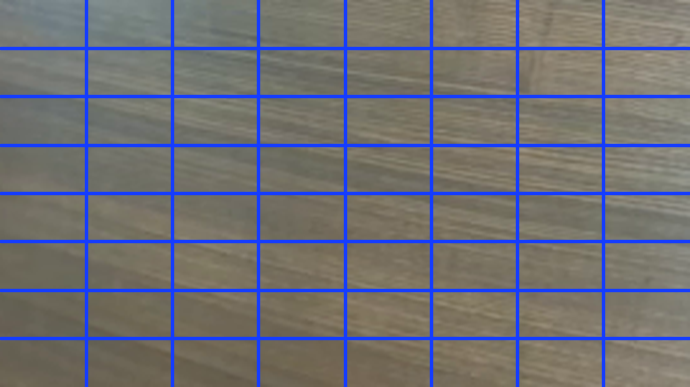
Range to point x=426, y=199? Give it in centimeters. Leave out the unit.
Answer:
41.9
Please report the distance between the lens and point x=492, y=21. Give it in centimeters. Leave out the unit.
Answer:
39.2
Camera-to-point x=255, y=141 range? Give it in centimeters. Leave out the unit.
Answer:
44.8
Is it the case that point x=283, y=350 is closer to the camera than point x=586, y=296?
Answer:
No.
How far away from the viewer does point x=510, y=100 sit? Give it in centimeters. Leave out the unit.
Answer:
39.6
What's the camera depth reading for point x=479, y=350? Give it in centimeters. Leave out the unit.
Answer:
42.2
